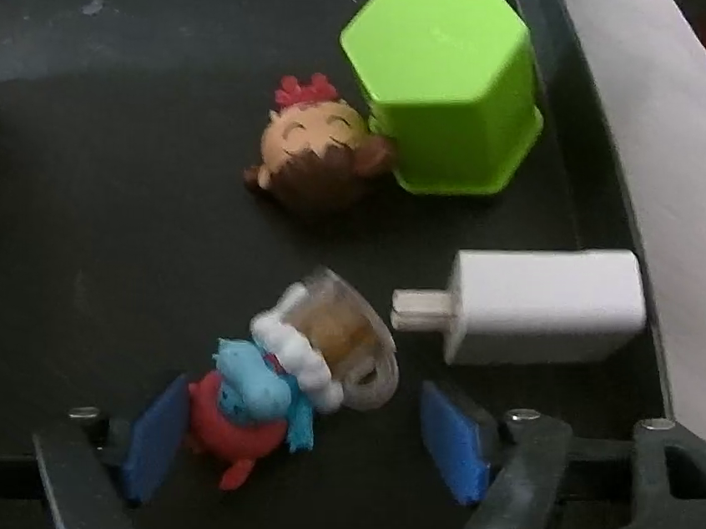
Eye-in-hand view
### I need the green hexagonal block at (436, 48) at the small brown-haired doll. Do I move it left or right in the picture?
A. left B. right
A

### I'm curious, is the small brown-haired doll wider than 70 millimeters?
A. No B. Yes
A

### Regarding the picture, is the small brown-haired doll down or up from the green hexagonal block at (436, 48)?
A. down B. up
A

